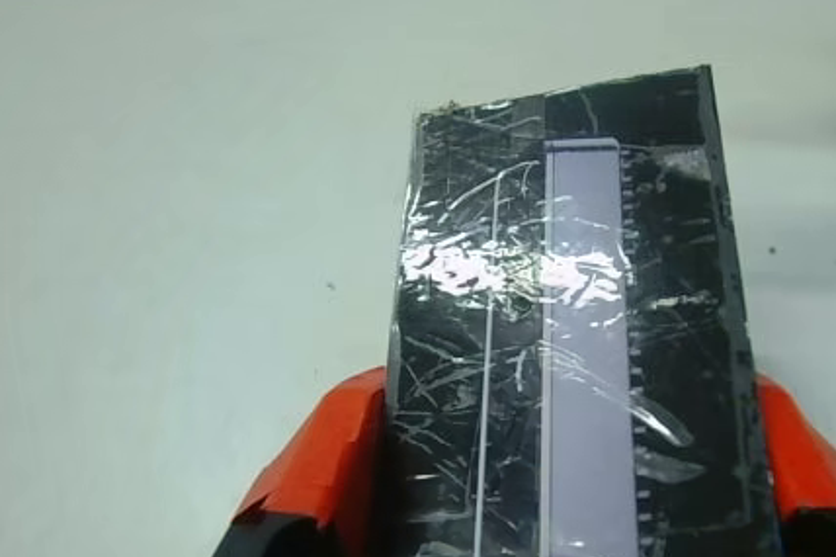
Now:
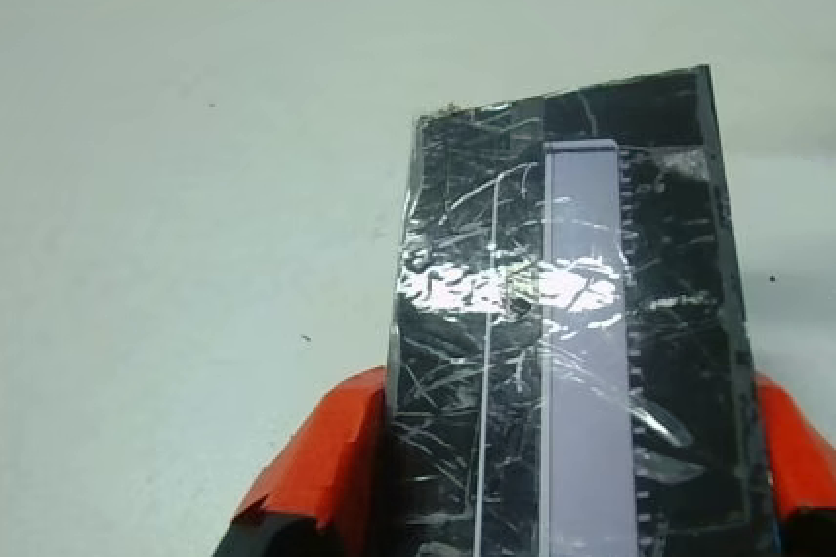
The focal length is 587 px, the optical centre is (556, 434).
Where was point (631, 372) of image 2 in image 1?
moved
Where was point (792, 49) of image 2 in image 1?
[801, 41]
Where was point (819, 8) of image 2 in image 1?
[831, 3]
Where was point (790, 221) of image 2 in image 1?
[788, 200]
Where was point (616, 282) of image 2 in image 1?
moved
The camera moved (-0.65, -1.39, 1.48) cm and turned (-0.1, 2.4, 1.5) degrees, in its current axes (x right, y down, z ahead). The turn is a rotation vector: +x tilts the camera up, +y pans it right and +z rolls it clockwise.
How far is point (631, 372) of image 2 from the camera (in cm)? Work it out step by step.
Match in image 1: it moved, so can't triangulate
Depth ~ 10.3 cm
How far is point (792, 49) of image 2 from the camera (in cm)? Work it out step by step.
Match in image 1: (801, 41)
Lens distortion: small
Corrected for the turn = (801, 41) rotated by (0.1, -2.4, -1.5) degrees = (763, 40)
Parallax in x = 763 - 792 = -29 px
Pixels from centre = 763 - 556 = 207 px
Depth = (focal length * move right - pixels from centre * move ahead) / parallax = (587 * (-0.65) - 207 * 1.48) / (-29) = (-381.55 - 306.36) / (-29) = -687.91 / (-29) = 23.7 cm
